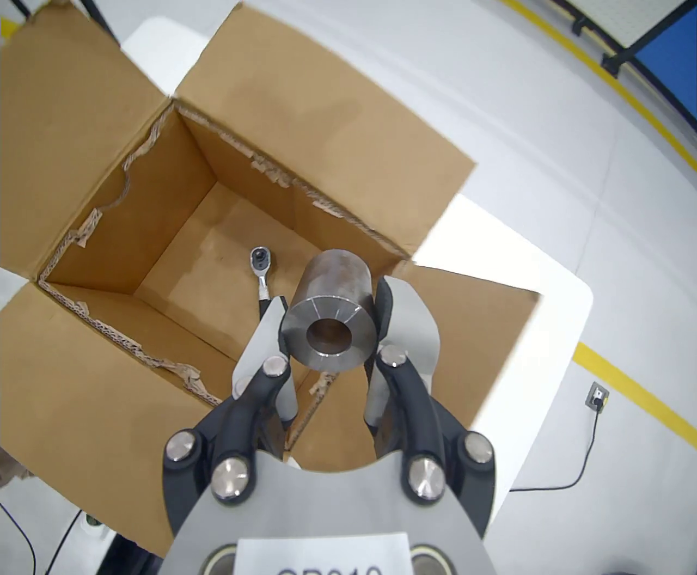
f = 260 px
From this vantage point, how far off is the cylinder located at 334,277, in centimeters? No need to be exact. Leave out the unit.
11

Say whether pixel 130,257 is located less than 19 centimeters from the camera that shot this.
No.

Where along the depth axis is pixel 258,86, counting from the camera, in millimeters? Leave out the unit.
253

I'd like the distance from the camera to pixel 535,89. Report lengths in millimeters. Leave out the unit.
1259

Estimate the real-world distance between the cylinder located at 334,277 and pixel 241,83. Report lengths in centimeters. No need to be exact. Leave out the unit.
27

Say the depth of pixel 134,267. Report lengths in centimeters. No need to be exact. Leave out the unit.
34

